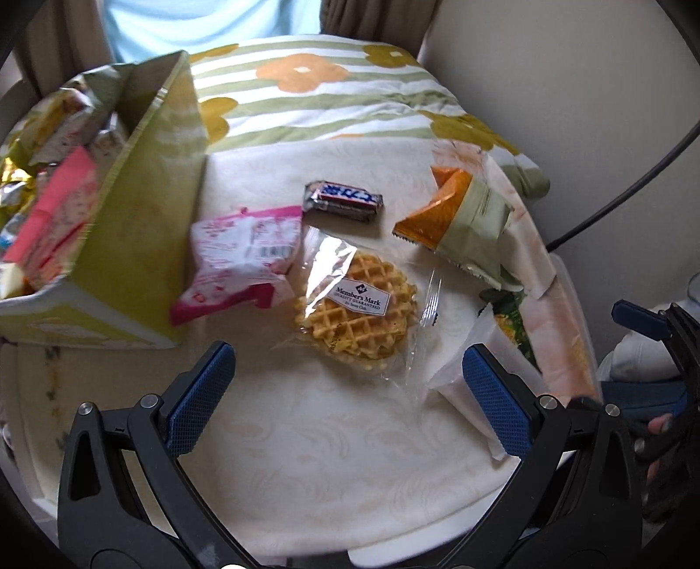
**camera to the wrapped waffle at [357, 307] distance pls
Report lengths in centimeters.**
19.0 centimeters

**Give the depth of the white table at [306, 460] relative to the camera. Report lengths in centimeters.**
16.6 centimeters

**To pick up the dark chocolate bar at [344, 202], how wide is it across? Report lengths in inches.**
1.2 inches

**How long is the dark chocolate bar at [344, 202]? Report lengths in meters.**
0.077 meters

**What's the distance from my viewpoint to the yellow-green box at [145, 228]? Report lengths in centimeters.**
13.6 centimeters

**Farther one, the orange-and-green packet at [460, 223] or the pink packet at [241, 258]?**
The orange-and-green packet

